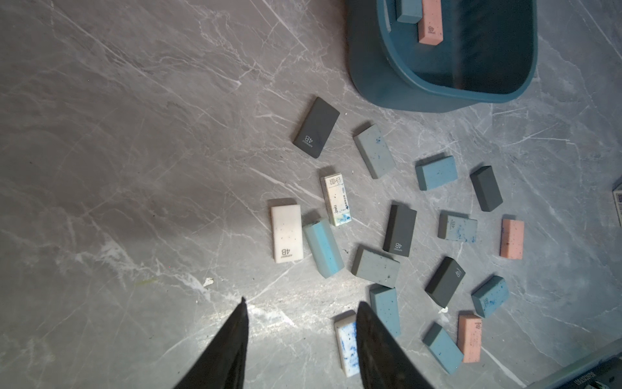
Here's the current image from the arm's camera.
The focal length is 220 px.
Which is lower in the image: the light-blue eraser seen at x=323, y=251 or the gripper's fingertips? The gripper's fingertips
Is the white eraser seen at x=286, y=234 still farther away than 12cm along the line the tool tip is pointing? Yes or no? No
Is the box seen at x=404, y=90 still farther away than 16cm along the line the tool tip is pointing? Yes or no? No
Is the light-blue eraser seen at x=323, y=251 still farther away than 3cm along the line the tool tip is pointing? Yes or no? Yes
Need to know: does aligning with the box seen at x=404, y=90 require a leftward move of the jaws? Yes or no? No
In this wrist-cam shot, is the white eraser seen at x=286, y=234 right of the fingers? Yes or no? No
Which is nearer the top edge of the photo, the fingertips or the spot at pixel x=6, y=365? The fingertips
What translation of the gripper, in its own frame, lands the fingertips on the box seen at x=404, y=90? 7.7cm right, 7.7cm up, 12.0cm forward
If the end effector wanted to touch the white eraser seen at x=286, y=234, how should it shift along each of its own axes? 1.5cm left, 2.4cm down, 8.4cm forward
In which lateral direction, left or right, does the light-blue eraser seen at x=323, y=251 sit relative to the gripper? right
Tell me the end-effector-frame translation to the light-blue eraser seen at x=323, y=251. 1.6cm right, 3.9cm down, 8.2cm forward
